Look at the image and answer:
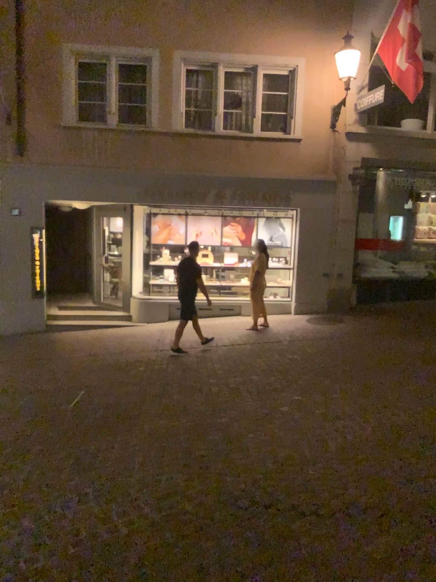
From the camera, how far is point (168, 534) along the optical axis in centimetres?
275

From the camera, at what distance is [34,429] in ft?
14.8

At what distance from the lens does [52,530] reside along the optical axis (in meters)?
2.85

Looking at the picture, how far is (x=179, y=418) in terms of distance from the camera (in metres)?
4.64

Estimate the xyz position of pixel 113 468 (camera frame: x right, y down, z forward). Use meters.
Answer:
(-0.77, 1.37, 3.62)

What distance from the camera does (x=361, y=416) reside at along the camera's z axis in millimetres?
4430

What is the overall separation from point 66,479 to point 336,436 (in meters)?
2.14

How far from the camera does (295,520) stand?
283cm

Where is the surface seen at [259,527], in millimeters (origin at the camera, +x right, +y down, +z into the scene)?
(239, 1389, 2783)

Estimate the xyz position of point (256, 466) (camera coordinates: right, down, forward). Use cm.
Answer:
(29, 133, 356)

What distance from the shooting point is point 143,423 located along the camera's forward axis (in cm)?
457

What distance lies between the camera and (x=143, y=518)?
293 centimetres

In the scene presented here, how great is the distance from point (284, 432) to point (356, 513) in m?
1.33

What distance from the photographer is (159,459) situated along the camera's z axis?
3.75 meters
